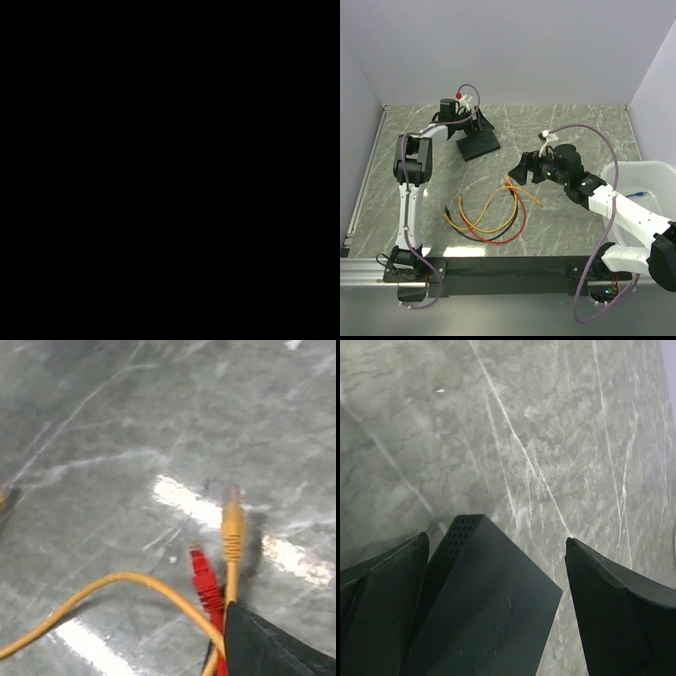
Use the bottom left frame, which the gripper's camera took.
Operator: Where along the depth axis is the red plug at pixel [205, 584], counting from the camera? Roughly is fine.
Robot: Around 29 cm.
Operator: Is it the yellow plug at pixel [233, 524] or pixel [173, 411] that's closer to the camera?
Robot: Going with the yellow plug at pixel [233, 524].
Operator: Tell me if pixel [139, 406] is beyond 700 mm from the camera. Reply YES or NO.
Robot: NO
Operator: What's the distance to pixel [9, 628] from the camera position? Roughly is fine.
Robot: Close to 37 cm.
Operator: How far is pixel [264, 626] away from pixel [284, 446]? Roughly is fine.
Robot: About 22 cm, straight-line.
